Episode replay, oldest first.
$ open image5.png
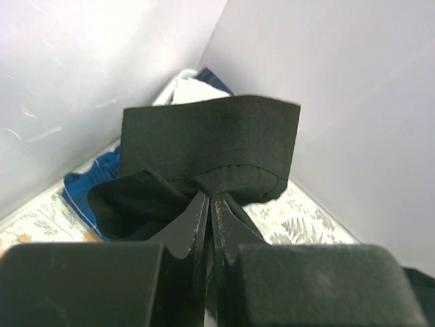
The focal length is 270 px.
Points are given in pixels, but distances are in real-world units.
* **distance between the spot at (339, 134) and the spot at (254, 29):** 13 in
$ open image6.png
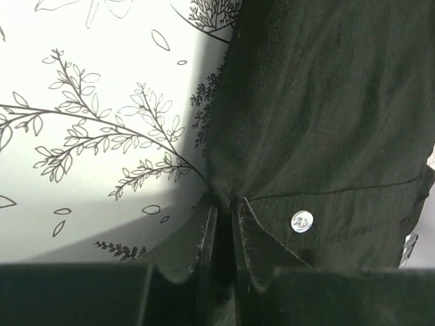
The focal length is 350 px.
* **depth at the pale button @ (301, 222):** 8 in
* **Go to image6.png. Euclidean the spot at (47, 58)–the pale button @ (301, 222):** 6 in
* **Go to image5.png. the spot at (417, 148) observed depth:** 23 in
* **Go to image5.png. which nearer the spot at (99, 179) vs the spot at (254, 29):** the spot at (99, 179)
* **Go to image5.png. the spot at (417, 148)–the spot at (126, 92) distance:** 25 in
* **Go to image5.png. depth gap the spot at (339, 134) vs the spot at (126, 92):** 5 in
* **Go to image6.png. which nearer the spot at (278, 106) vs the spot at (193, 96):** the spot at (193, 96)
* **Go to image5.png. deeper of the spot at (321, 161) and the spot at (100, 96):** the spot at (321, 161)
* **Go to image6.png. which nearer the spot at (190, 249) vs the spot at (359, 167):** the spot at (190, 249)
